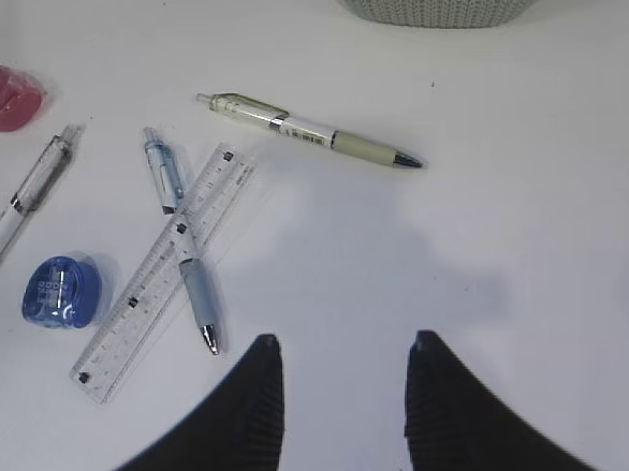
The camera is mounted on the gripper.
With respect to the fingers, the ruler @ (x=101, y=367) is located on the left.
To be aimed dead at the ruler, I should move in my camera view down.
